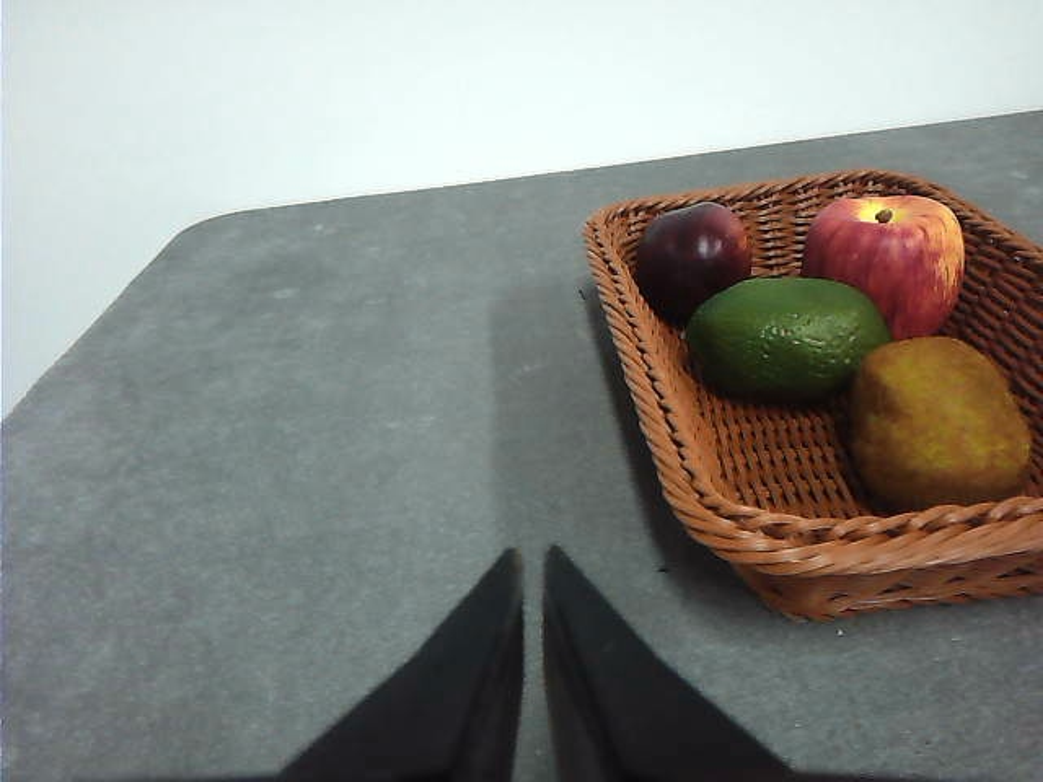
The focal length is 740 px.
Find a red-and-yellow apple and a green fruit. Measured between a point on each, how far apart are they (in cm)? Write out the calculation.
Red-and-yellow apple: pixel (888, 245), depth ~ 32.6 cm
Green fruit: pixel (776, 338), depth ~ 31.1 cm
Gap in the image plane ~ 6.8 cm
Depth gap = 32.6 - 31.1 = 1.5 cm
Straight-line distance = sqrt(gap in the image plane**2 + depth gap**2) = sqrt(6.8**2 + 1.5**2) = 7.0 cm
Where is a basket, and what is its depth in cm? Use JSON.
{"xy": [758, 479], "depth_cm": 30.0}
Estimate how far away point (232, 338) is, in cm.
47.7
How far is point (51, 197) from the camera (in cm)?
68.1
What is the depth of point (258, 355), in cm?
45.3
